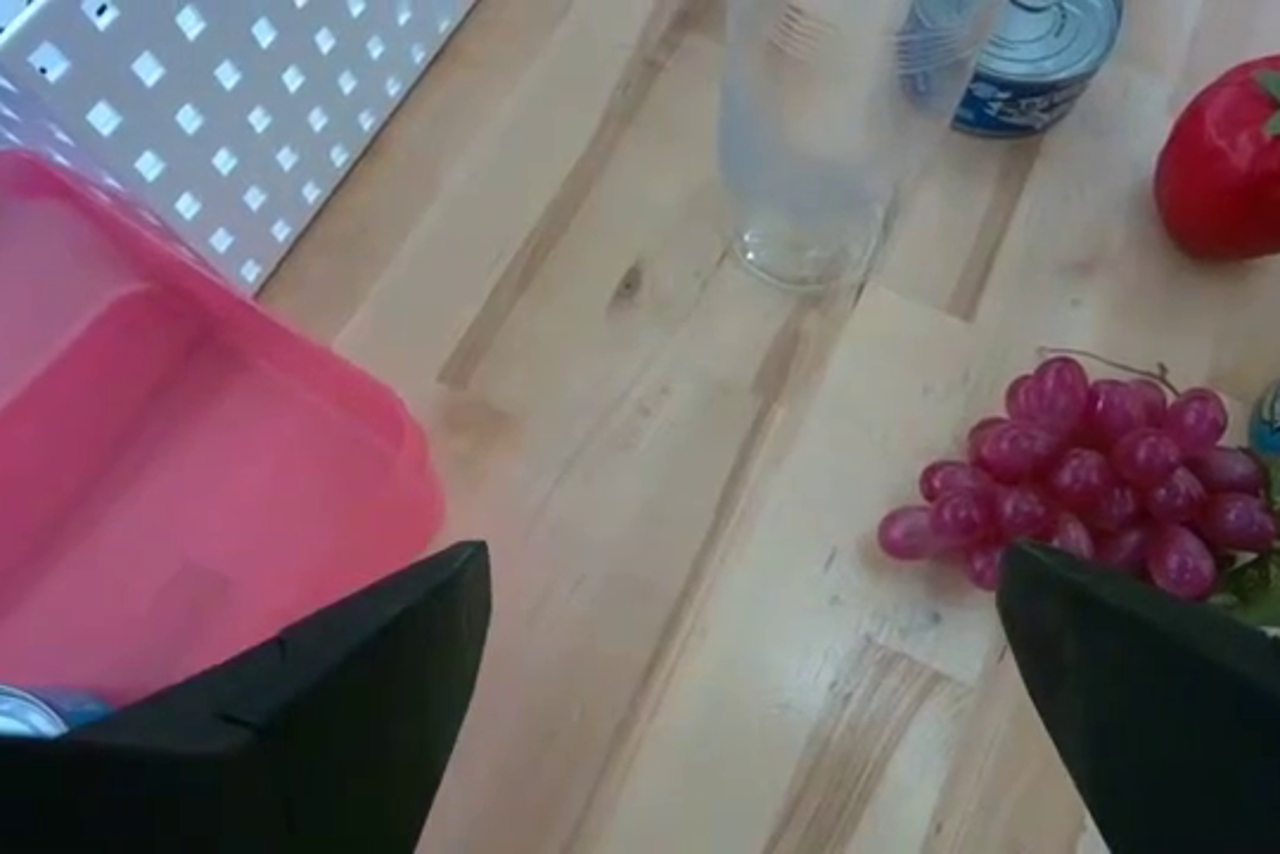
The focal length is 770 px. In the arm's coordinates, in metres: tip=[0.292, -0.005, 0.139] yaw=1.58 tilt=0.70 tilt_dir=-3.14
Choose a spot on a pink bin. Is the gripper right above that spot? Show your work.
Pink bin: at (176, 482)
Where the gripper would land: (710, 654)
Gap right in the image ≈ -0.192 m
Gap up in the image ≈ 0.060 m
Image right, in the arm's axes = (cos(yaw), sin(yaw)) = (cos(1.58), sin(1.58)) = (-0.009, 1.000)
Image up, in the arm's axes = (-sin(yaw), cos(yaw)) = (-1.000, -0.009)
Move = gap right * image right + gap up * image up = -0.192 * (-0.009, 1.000) + 0.060 * (-1.000, -0.009) = (-0.058, -0.193) m
Target = tip + move = (0.292, -0.005) + (-0.058, -0.193) = (0.234, -0.198) m
Length of the move = sqrt((-0.058)^2 + (-0.193)^2) = 0.202 m
Lined up (within 0.02 m)? 0.202 >= 0.02, so no
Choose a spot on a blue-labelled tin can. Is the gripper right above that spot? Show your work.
Blue-labelled tin can: at (1048, 46)
Where the gripper would land: (710, 654)
Gap right in the image ≈ 0.139 m
Gap up in the image ≈ 0.231 m
Image right, in the arm's axes = (cos(yaw), sin(yaw)) = (cos(1.58), sin(1.58)) = (-0.009, 1.000)
Image up, in the arm's axes = (-sin(yaw), cos(yaw)) = (-1.000, -0.009)
Move = gap right * image right + gap up * image up = 0.139 * (-0.009, 1.000) + 0.231 * (-1.000, -0.009) = (-0.232, 0.137) m
Target = tip + move = (0.292, -0.005) + (-0.232, 0.137) = (0.060, 0.132) m
Length of the move = sqrt((-0.232)^2 + 0.137^2) = 0.269 m
Lined up (within 0.02 m)? 0.269 >= 0.02, so no
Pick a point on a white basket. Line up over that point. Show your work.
White basket: at (212, 103)
Where the gripper would land: (710, 654)
Gap right in the image ≈ -0.160 m
Gap up in the image ≈ 0.166 m
Image right, in the arm's axes = (cos(yaw), sin(yaw)) = (cos(1.58), sin(1.58)) = (-0.009, 1.000)
Image up, in the arm's axes = (-sin(yaw), cos(yaw)) = (-1.000, -0.009)
Move = gap right * image right + gap up * image up = -0.160 * (-0.009, 1.000) + 0.166 * (-1.000, -0.009) = (-0.165, -0.161) m
Target = tip + move = (0.292, -0.005) + (-0.165, -0.161) = (0.127, -0.166) m
Length of the move = sqrt((-0.165)^2 + (-0.161)^2) = 0.231 m
Lined up before moving (within 0.02 m)? 0.231 >= 0.02, so no
